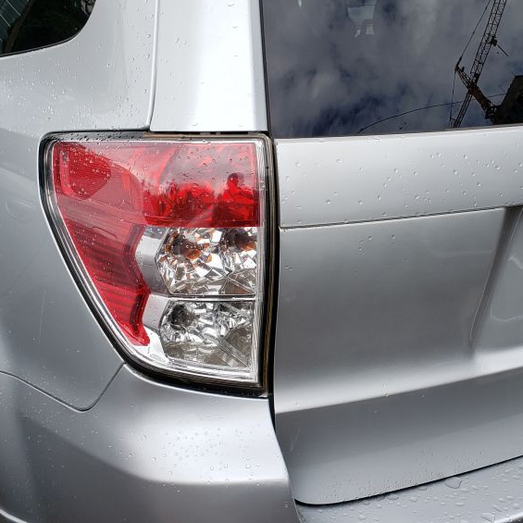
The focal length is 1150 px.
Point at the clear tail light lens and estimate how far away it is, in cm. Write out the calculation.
Location: (168, 245)
Endpoints: (107, 138), (248, 384)
Size in the image = √((248 − 107)² + (384 − 138)²) = 284 px
Actual size ≈ 35.8 cm
Depth = focal length × actual size ÷ size in the image = 1150 × 35.8 ÷ 284 = 145.0 cm
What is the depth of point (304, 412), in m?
1.499
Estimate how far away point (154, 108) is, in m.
1.443
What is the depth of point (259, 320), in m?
1.463
